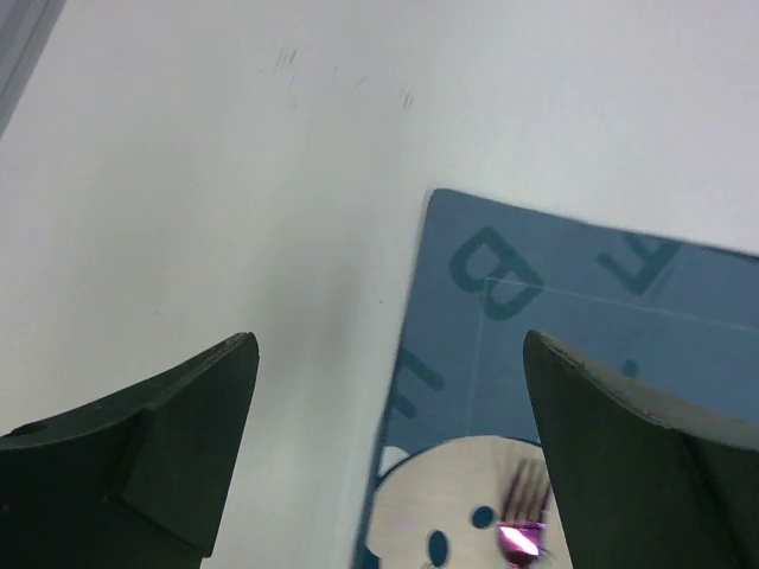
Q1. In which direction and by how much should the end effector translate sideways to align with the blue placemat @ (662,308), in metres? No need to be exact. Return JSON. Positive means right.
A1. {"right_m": 0.18}

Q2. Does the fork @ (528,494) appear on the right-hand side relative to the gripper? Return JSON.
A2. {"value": true}

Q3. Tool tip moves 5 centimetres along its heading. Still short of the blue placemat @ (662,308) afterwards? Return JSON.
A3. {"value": true}

